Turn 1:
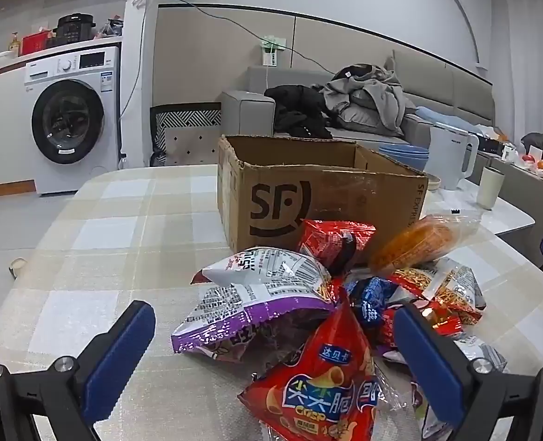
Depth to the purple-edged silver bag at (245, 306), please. Approx. 6 inches
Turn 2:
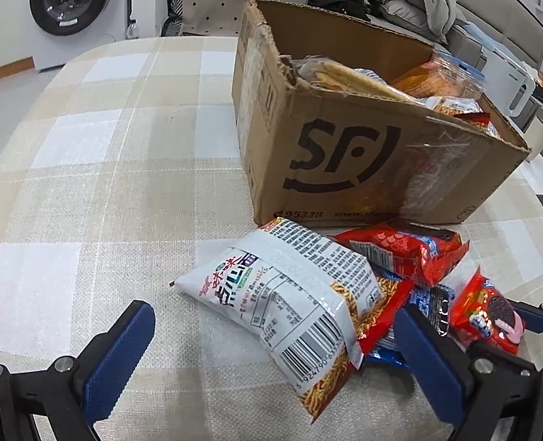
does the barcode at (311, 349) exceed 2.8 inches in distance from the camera Yes
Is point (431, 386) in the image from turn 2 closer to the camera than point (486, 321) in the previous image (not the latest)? Yes
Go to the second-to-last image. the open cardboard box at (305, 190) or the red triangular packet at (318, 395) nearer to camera The red triangular packet
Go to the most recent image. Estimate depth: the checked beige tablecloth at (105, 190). Approx. 8 inches
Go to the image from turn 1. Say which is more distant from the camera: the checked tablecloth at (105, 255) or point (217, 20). Point (217, 20)
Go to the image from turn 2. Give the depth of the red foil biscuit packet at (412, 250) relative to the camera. Approx. 6 inches
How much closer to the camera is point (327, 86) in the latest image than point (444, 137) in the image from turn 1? 34 inches
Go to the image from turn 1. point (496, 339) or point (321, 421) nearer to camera Point (321, 421)
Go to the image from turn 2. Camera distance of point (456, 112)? Approx. 7 inches
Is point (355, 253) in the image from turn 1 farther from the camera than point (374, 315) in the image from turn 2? Yes
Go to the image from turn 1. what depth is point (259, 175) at Approx. 10 inches
